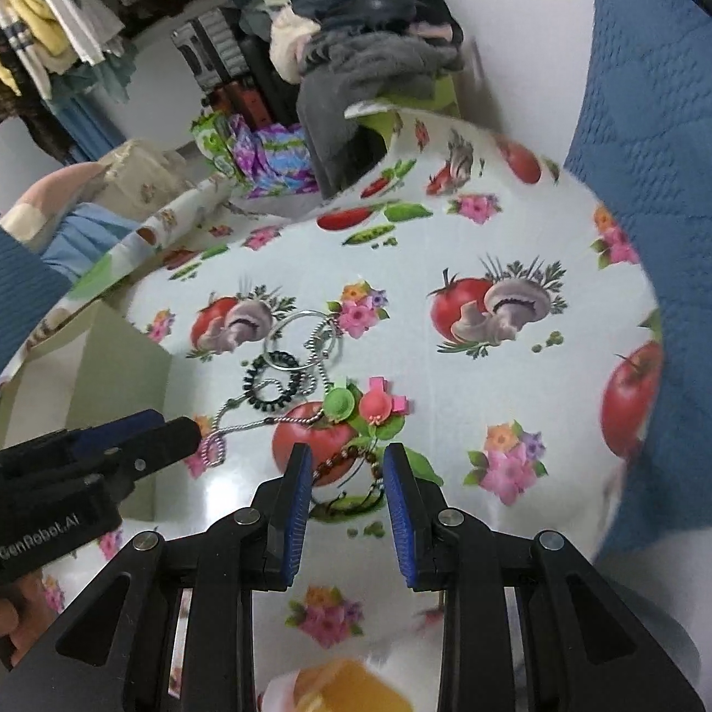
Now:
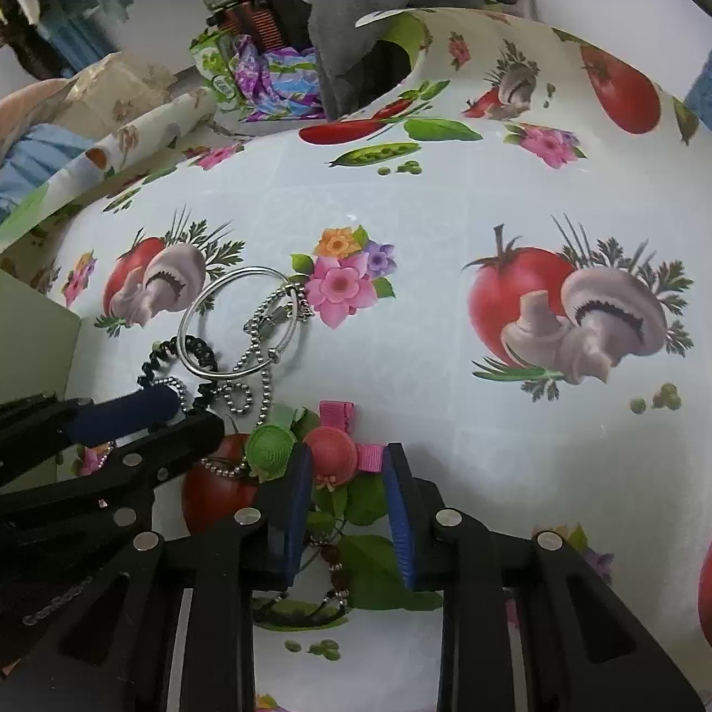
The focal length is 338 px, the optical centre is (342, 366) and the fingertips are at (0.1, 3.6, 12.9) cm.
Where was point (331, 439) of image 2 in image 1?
[375, 396]
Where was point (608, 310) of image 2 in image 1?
[512, 302]
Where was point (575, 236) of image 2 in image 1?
[493, 265]
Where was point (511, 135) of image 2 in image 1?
[451, 208]
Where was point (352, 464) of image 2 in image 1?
[389, 407]
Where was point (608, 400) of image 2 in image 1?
[518, 350]
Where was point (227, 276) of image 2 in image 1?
[288, 317]
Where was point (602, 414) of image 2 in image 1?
[516, 358]
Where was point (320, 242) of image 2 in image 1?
[343, 293]
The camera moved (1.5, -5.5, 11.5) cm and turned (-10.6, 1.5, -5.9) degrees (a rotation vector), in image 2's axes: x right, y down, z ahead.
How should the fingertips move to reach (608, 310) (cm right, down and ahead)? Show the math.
Same point in image 1: (512, 302)
Lens distortion: too large to triangulate
Depth ≈ 11.9 cm
Right of the camera ≈ 12.3 cm
Down from the camera ≈ -2.6 cm
From the fingertips = (right, down, depth) − fingertips = (12.3, -2.6, 11.9) − (0.1, 3.6, 12.9) = (12.2, -6.2, -1.0) cm
Would the fingertips close on that exact spot? no
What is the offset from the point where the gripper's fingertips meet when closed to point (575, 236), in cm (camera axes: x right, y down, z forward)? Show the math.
Same point in image 1: (493, 265)
Lens distortion: too large to triangulate
Depth ≈ 13.6 cm
Right of the camera ≈ 12.1 cm
Down from the camera ≈ -6.8 cm
From the fingertips = (right, down, depth) − fingertips = (12.1, -6.8, 13.6) − (0.1, 3.6, 12.9) = (12.0, -10.4, 0.7) cm
Would the fingertips close on that exact spot? no
